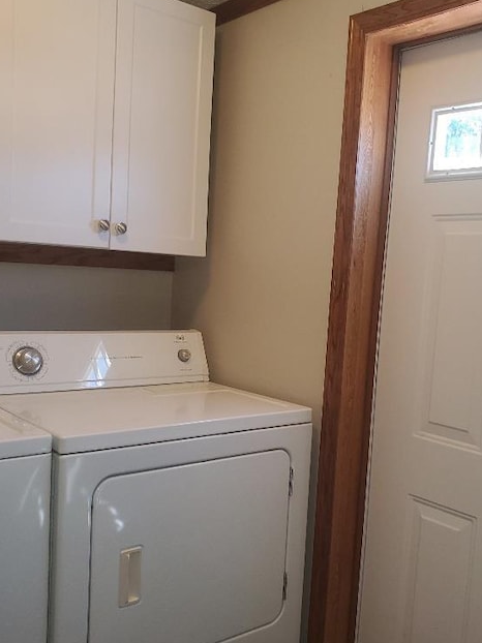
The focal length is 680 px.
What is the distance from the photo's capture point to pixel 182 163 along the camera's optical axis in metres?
2.29

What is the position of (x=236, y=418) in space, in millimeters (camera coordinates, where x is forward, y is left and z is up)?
(1830, 12, -263)

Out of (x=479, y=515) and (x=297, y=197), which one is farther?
(x=297, y=197)

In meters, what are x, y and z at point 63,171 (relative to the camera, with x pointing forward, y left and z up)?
(2.03, 0.52, 0.44)

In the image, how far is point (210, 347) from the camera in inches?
97.8

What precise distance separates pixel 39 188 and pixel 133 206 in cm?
31

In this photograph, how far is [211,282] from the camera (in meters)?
2.48

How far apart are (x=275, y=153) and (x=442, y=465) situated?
110 cm

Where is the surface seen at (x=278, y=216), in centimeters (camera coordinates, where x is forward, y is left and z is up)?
(219, -12, 34)

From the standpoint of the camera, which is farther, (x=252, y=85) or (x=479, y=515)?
(x=252, y=85)

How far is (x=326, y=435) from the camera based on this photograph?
1989 millimetres

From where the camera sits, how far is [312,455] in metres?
2.06

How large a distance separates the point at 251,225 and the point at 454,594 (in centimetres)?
130

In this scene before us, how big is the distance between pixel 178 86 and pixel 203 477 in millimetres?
1267

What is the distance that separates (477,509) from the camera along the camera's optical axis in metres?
1.78

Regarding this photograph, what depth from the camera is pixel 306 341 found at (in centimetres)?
208

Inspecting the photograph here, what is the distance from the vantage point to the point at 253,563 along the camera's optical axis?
1.91 meters

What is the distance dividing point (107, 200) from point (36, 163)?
0.24m

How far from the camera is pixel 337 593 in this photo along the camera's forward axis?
2.03m

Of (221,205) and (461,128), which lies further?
(221,205)

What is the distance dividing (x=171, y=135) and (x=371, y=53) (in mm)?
696
